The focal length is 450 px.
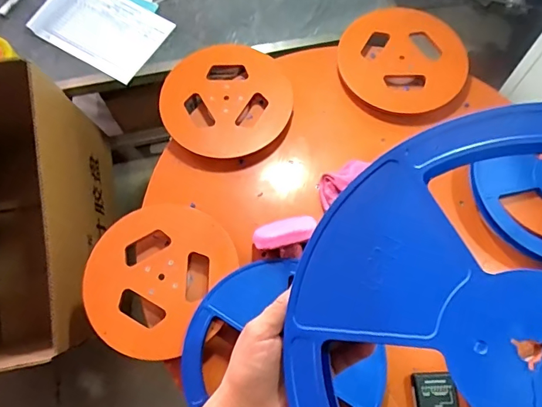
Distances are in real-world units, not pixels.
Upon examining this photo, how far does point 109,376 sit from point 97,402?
0.233ft

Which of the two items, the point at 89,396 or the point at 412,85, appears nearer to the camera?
the point at 412,85

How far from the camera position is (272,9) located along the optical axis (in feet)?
3.587

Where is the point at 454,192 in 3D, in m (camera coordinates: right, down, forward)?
(0.362, -0.021, 0.881)

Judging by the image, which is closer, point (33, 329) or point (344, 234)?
point (344, 234)

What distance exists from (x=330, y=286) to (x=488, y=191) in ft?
1.950

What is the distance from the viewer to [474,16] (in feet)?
5.117

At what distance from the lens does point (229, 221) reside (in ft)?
2.774

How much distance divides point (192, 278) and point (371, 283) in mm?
526

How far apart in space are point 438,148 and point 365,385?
48.6cm

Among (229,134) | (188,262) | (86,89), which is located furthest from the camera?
(86,89)

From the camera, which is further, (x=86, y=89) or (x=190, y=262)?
(x=86, y=89)

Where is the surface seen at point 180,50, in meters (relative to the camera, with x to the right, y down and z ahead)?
(-0.214, -0.359, 1.050)

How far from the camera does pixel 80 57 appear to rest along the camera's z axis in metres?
1.068

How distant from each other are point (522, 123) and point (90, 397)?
125.8cm

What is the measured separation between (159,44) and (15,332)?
85.1 centimetres

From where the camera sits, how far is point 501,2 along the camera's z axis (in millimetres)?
1623

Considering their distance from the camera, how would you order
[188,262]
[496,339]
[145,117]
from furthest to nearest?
[145,117]
[188,262]
[496,339]

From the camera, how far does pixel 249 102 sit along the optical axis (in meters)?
0.923

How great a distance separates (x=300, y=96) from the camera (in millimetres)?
930

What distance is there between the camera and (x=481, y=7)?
5.236ft

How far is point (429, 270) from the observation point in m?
0.319

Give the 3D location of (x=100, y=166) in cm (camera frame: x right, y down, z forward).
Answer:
(-45.0, -9.7, 117.2)
